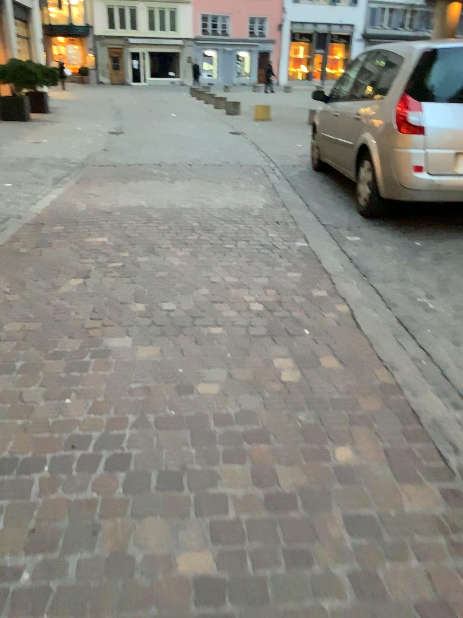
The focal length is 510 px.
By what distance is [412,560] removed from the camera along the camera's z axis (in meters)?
1.47

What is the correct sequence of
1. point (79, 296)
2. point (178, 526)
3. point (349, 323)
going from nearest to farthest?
point (178, 526) < point (349, 323) < point (79, 296)

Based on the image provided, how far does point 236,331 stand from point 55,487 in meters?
1.33

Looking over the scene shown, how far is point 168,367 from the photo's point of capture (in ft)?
7.91

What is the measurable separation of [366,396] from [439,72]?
3.27 m

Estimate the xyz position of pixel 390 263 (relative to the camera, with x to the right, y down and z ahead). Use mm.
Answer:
(1220, -297, 3879)

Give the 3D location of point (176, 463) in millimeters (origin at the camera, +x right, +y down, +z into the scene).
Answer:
(-194, 572, 1809)

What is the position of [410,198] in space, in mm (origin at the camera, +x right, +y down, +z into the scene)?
(1566, -909, 4445)

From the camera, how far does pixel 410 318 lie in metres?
3.01

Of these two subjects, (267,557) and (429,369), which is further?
(429,369)

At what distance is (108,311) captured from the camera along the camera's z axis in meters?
2.95

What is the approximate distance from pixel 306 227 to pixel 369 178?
0.83m

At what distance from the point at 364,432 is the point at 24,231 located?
3.72 m

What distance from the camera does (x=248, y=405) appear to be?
2.15 metres

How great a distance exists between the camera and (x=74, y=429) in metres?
1.97

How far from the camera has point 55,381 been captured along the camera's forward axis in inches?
90.0

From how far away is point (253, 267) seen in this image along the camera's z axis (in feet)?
12.1

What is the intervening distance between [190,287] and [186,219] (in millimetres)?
1660

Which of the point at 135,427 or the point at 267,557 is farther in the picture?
the point at 135,427

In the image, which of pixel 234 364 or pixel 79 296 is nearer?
pixel 234 364

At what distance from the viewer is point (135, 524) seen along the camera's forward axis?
5.10 ft

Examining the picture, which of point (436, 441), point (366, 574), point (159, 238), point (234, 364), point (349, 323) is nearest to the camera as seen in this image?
point (366, 574)

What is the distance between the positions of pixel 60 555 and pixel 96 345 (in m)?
1.26
